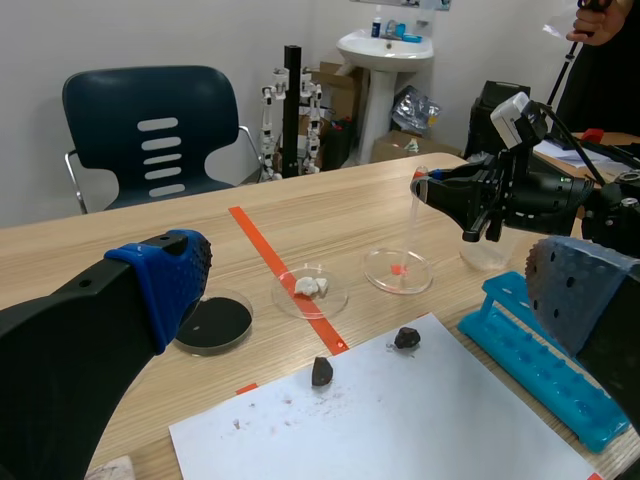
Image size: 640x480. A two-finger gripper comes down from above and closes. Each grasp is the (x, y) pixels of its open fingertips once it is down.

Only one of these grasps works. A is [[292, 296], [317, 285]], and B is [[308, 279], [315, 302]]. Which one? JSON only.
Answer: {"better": "B", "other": "finger_hits_object"}

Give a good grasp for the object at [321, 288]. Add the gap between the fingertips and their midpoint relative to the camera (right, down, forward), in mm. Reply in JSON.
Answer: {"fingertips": [[292, 303], [332, 279]], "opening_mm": 68, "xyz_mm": [-12, 53, 474]}

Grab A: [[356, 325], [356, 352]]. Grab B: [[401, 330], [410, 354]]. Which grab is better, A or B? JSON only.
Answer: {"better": "B", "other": "misses"}

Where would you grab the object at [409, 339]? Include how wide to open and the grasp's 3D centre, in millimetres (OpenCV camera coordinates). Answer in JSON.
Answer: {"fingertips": [[398, 321], [414, 364]], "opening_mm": 59, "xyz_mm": [88, 101, 418]}

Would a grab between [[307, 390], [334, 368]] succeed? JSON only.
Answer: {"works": true}

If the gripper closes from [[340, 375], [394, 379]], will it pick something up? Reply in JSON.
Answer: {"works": false, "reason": "misses"}

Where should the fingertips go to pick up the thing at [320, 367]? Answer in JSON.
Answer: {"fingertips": [[300, 374], [342, 380]]}

